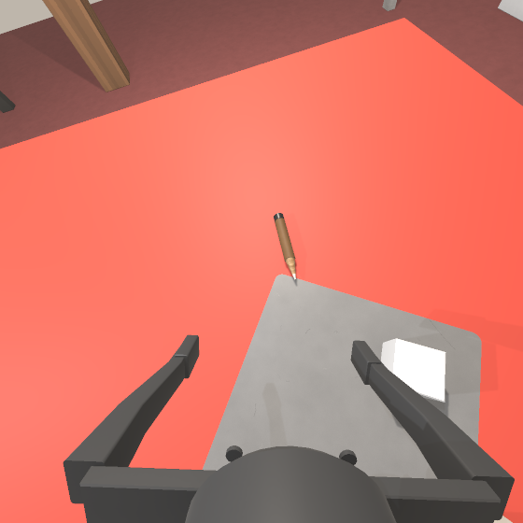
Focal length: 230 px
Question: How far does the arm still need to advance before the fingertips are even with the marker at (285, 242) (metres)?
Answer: Approximately 0.179 m

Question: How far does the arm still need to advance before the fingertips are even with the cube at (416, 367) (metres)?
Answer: Approximately 0.048 m

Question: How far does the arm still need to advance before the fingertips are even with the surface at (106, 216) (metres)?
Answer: Approximately 0.276 m

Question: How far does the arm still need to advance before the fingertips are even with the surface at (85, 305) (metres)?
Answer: Approximately 0.175 m

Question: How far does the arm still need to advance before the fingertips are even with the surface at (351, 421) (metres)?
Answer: Approximately 0.057 m

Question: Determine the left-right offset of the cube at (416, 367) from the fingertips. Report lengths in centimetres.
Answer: Right by 13.5 cm

